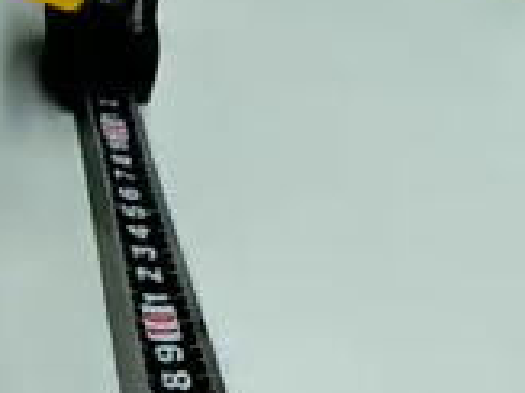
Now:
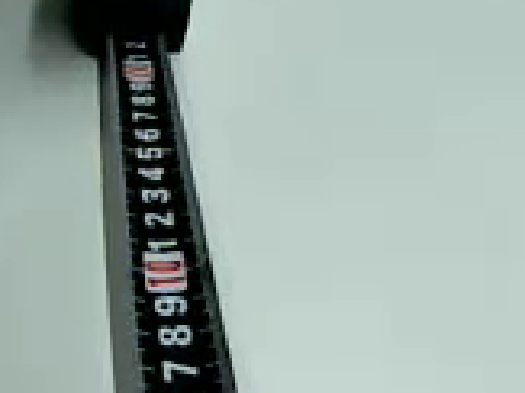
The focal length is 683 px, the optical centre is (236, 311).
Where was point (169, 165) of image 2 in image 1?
[152, 224]
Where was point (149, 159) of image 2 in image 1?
[135, 217]
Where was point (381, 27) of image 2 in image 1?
[331, 69]
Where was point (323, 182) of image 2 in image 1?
[289, 225]
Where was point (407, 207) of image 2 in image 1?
[366, 246]
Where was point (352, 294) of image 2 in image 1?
[323, 330]
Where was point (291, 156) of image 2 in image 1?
[257, 201]
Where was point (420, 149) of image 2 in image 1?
[374, 190]
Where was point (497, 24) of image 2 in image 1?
[439, 61]
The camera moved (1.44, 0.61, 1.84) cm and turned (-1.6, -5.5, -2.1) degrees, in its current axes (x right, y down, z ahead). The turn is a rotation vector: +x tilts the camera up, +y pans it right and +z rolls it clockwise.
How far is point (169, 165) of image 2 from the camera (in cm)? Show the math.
In image 1: (152, 224)
Lens distortion: small
With the camera's turn undone = (152, 224) rotated by (1.6, 5.5, 2.1) degrees = (221, 203)
Parallax in x = 221 - 169 = 52 px
Pixels from centre = 221 - 236 = -15 px
Depth = (focal length * move right - pixels from centre * move ahead) / parallax = (683 * 1.44 - (-15) * 1.84) / 52 = (983.52 - (-27.6)) / 52 = 1011.12 / 52 = 19.4 cm
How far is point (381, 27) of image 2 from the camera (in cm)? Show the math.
In image 1: (331, 69)
Lens distortion: too large to triangulate
Depth by eye ~ 29.1 cm
